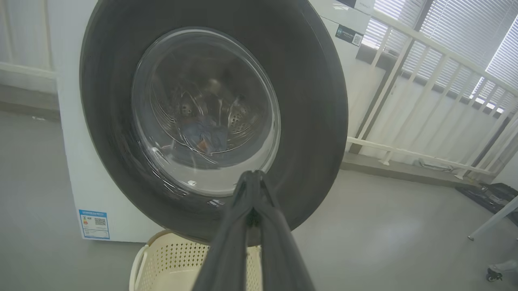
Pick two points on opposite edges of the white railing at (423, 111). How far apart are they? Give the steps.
Actual size ≈ 90.2 cm
Endpoints: (400, 153), (456, 53)
Apparent size = √((456 − 400)² + (153 − 53)²) = 115 px
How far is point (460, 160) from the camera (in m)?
1.979
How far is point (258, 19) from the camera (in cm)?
24.6
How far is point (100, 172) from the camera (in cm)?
44.0
